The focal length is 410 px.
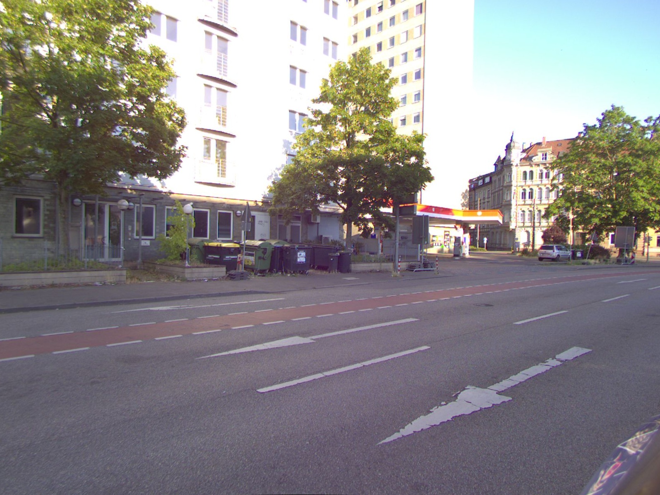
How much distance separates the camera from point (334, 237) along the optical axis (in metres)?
26.2

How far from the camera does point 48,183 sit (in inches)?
648

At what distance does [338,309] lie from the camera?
373 inches

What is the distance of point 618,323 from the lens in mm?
8420

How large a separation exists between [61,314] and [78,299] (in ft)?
5.49

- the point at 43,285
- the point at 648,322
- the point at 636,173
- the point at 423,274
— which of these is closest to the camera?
the point at 648,322

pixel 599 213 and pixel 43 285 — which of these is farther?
pixel 599 213

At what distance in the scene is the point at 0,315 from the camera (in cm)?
831

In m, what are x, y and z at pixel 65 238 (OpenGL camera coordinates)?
(-8.84, 0.28, -13.11)

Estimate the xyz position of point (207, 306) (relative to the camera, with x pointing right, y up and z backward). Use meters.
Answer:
(-3.02, -1.40, -9.90)

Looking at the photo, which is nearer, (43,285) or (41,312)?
(41,312)

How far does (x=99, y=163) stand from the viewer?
11793 mm

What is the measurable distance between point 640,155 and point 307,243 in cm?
3933

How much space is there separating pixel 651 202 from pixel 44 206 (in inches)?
2234

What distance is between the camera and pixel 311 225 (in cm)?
2770

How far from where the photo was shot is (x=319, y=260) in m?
21.2

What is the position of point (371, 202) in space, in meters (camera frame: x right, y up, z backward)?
(2.38, 2.53, -24.24)

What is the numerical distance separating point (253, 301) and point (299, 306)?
1509 millimetres

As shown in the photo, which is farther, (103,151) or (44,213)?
(44,213)

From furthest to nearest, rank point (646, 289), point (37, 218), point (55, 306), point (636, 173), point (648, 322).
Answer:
point (636, 173) > point (37, 218) > point (646, 289) > point (55, 306) > point (648, 322)

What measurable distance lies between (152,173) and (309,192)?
7.98m

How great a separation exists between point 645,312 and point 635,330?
9.27 ft

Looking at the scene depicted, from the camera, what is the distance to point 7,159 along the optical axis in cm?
1153
